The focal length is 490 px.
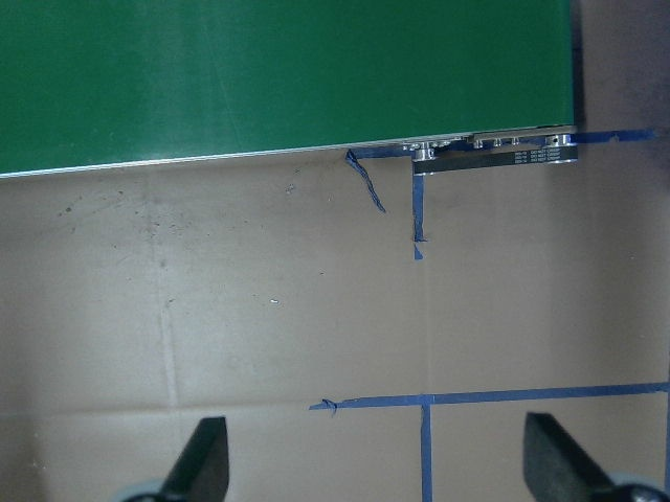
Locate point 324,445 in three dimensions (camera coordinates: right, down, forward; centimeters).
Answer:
(-1.3, 19.2, 48.2)

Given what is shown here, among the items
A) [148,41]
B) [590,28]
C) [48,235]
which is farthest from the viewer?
[48,235]

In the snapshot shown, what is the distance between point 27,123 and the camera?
15.01 inches

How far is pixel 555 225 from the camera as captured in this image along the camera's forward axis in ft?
1.479

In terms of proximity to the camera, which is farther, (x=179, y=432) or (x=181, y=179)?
(x=179, y=432)

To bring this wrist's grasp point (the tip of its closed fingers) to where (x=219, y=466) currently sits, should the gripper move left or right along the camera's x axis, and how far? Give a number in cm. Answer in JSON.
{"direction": "left", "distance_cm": 4.5}

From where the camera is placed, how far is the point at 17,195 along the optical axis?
1.508 ft

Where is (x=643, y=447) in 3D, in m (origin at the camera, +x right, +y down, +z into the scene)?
(0.300, 0.192, 0.474)

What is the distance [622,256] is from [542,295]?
8.1 centimetres

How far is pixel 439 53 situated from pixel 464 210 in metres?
0.145

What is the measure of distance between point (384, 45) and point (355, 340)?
0.263 metres

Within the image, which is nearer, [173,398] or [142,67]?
[142,67]

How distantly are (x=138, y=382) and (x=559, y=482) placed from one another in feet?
1.454

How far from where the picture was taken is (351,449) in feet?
1.582

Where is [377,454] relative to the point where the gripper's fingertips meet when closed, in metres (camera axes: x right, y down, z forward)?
(0.028, 0.144, 0.322)

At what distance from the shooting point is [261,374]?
476 mm

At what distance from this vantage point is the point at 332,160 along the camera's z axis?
44.8cm

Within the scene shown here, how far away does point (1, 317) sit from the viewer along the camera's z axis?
1.559 ft

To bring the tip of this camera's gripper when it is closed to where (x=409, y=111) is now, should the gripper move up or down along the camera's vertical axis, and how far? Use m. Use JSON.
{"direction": "up", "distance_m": 0.164}

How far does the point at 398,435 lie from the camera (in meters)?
0.479

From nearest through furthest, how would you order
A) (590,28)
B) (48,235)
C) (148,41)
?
(148,41), (590,28), (48,235)

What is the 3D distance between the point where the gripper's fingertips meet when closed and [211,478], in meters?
0.055

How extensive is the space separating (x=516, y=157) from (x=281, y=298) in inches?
9.56

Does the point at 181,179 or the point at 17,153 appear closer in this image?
the point at 17,153

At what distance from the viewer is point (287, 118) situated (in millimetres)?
375

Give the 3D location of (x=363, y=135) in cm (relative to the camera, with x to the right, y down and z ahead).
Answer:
(2.0, -8.9, 37.4)

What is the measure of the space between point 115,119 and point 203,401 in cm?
27.4
